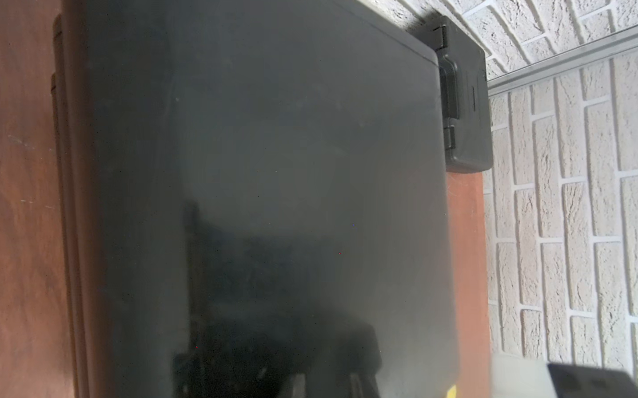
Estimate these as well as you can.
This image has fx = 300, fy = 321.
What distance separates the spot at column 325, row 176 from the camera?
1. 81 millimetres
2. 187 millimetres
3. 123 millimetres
3
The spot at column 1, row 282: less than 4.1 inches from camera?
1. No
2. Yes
1
